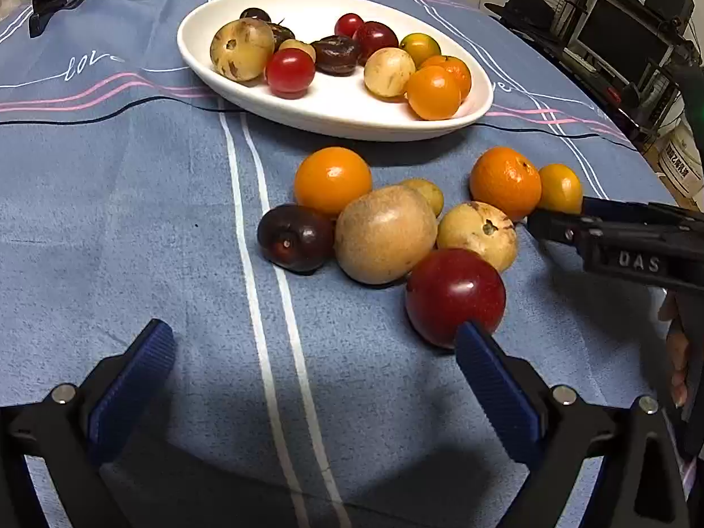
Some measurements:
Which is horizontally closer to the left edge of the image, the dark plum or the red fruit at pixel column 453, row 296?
The dark plum.
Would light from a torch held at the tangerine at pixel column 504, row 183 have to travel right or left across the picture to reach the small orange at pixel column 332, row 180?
Left.
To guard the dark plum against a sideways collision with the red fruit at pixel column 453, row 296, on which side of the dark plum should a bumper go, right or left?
Right.
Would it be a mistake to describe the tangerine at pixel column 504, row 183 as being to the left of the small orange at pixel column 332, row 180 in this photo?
Yes.
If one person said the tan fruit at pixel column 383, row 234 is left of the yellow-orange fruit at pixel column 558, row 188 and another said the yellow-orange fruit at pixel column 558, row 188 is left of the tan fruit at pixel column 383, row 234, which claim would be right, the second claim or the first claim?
The first claim.
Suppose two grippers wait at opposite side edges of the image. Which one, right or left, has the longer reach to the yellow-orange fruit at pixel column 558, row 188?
Left.
